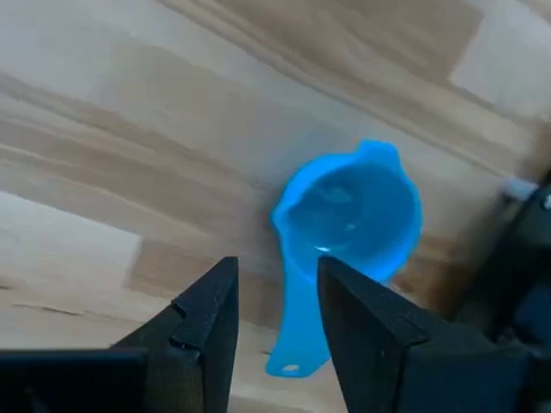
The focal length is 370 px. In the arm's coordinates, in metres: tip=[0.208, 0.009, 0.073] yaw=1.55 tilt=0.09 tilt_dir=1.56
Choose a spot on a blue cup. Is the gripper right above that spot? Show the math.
Blue cup: at (346, 217)
Where the gripper would land: (253, 184)
Gap right in the picture ≈ 0.048 m
Gap up in the picture ≈ -0.018 m
Picture right, in the arm's axes = (cos(yaw), sin(yaw)) = (cos(1.55), sin(1.55)) = (0.021, 1.000)
Picture up, in the arm's axes = (-sin(yaw), cos(yaw)) = (-1.000, 0.021)
Move = gap right × picture right + gap up × picture up = 0.048 × (0.021, 1.000) + (-0.018) × (-1.000, 0.021) = (0.019, 0.048) m
Target = tip + move = (0.208, 0.009) + (0.019, 0.048) = (0.227, 0.057) m
Distance to move = √(0.019² + 0.048²) = 0.052 m
Lined up (within 0.02 m)? 0.052 ≥ 0.02, so no
